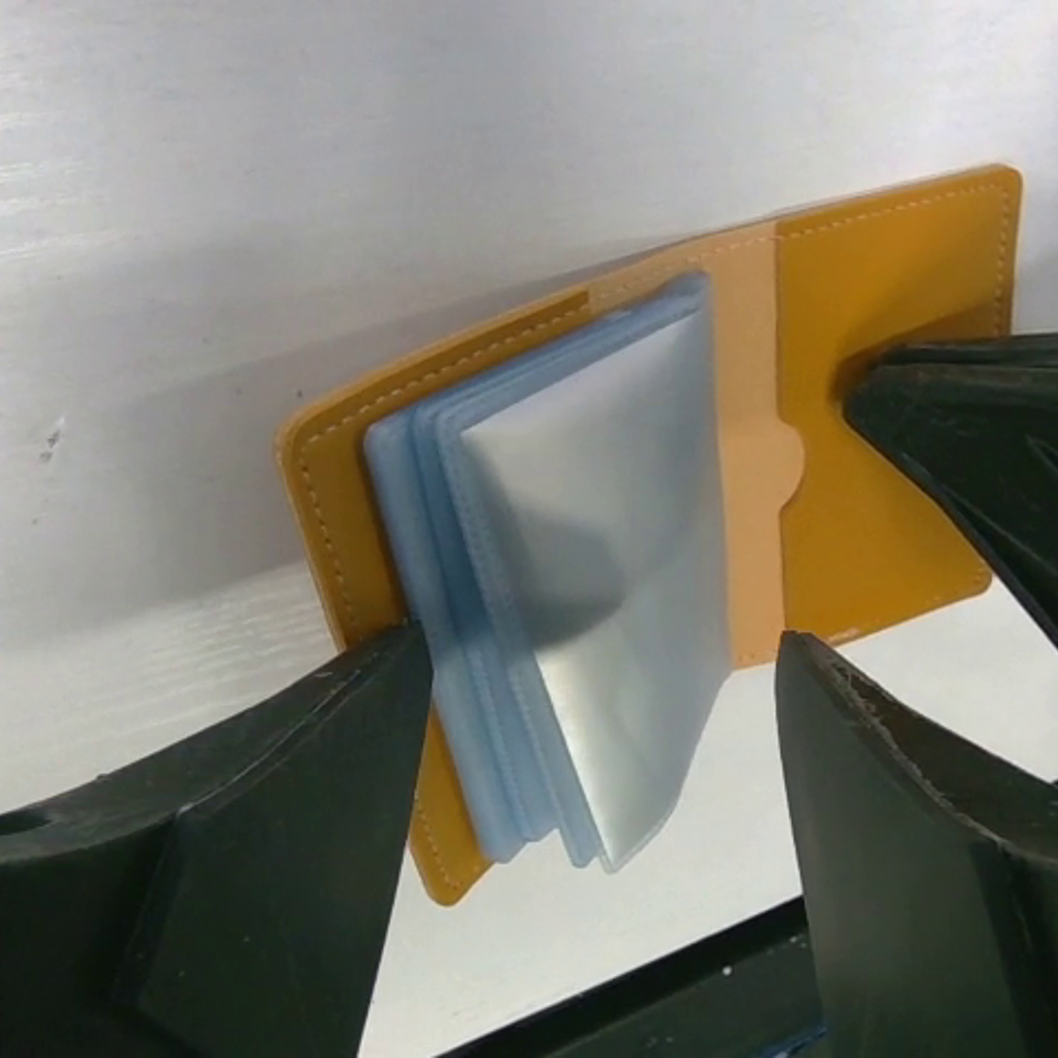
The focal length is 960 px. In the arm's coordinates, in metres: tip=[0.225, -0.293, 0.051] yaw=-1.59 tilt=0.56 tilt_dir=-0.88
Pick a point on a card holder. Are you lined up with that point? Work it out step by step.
Card holder: pixel (845, 276)
Spot straight below the gripper: (572, 601)
Error right in the image ≈ 0.070 m
Error up in the image ≈ 0.039 m
Image right, in the arm's axes = (cos(yaw), sin(yaw)) = (cos(-1.59), sin(-1.59)) = (-0.019, -1.000)
Image up, in the arm's axes = (-sin(yaw), cos(yaw)) = (1.000, -0.019)
Move = error right × image right + error up × image up = 0.070 × (-0.019, -1.000) + 0.039 × (1.000, -0.019) = (0.038, -0.071) m
Target = tip + move = (0.225, -0.293) + (0.038, -0.071) = (0.263, -0.364) m
Length of the move = √(0.038² + (-0.071)²) = 0.081 m
Lined up (within 0.02 m)? 0.081 ≥ 0.02, so no
